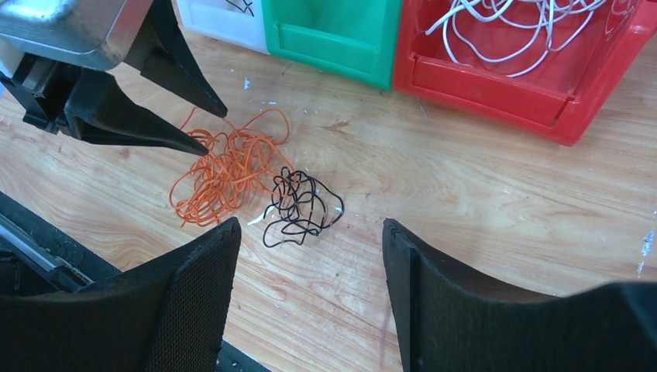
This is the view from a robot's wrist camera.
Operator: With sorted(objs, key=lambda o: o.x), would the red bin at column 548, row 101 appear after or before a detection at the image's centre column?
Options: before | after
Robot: after
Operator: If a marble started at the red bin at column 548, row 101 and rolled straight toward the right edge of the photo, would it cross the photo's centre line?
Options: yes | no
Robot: no
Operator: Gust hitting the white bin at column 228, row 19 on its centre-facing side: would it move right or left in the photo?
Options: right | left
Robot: left
